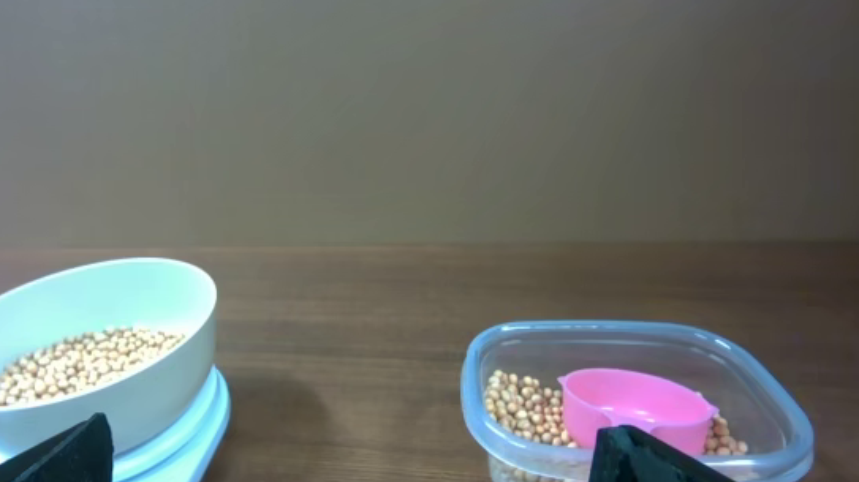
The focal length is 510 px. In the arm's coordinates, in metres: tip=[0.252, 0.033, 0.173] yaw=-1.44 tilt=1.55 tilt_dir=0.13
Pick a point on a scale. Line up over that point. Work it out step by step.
Scale: pixel (160, 470)
Going straight down, the gripper lands: below the picture
Offset right in the picture ≈ -0.132 m
Offset up in the picture ≈ 0.149 m
Picture right, in the arm's axes = (cos(yaw), sin(yaw)) = (cos(-1.44), sin(-1.44)) = (0.130, -0.991)
Picture up, in the arm's axes = (-sin(yaw), cos(yaw)) = (0.991, 0.130)
Move = offset right × picture right + offset up × picture up = -0.132 × (0.130, -0.991) + 0.149 × (0.991, 0.130) = (0.130, 0.150) m
Goal = tip + move = (0.252, 0.033) + (0.130, 0.150) = (0.382, 0.183) m
Length of the move = √(0.130² + 0.150²) = 0.198 m
Lined up to begin with (within 0.02 m)? 0.198 ≥ 0.02, so no
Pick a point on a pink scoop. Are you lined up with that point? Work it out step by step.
Pink scoop: pixel (613, 397)
Going straight down, the gripper lands: below the picture
Offset right in the picture ≈ 0.142 m
Offset up in the picture ≈ 0.174 m
Picture right, in the arm's axes = (cos(yaw), sin(yaw)) = (cos(-1.44), sin(-1.44)) = (0.130, -0.991)
Picture up, in the arm's axes = (-sin(yaw), cos(yaw)) = (0.991, 0.130)
Move = offset right × picture right + offset up × picture up = 0.142 × (0.130, -0.991) + 0.174 × (0.991, 0.130) = (0.191, -0.118) m
Goal = tip + move = (0.252, 0.033) + (0.191, -0.118) = (0.443, -0.085) m
Length of the move = √(0.191² + (-0.118)²) = 0.225 m
Lined up (within 0.02 m)? 0.225 ≥ 0.02, so no
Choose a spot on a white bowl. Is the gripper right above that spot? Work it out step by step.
White bowl: pixel (155, 293)
Going straight down, the gripper lands: below the picture
Offset right in the picture ≈ -0.167 m
Offset up in the picture ≈ 0.273 m
Picture right, in the arm's axes = (cos(yaw), sin(yaw)) = (cos(-1.44), sin(-1.44)) = (0.130, -0.991)
Picture up, in the arm's axes = (-sin(yaw), cos(yaw)) = (0.991, 0.130)
Move = offset right × picture right + offset up × picture up = -0.167 × (0.130, -0.991) + 0.273 × (0.991, 0.130) = (0.249, 0.201) m
Goal = tip + move = (0.252, 0.033) + (0.249, 0.201) = (0.501, 0.234) m
Length of the move = √(0.249² + 0.201²) = 0.320 m
Lined up (within 0.02 m)? 0.320 ≥ 0.02, so no
